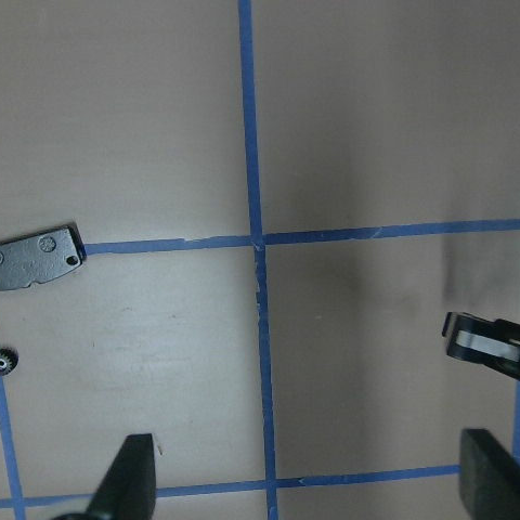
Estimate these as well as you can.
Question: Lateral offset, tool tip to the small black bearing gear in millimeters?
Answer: 245 mm to the left

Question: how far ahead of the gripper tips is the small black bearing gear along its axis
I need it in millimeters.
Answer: 274 mm

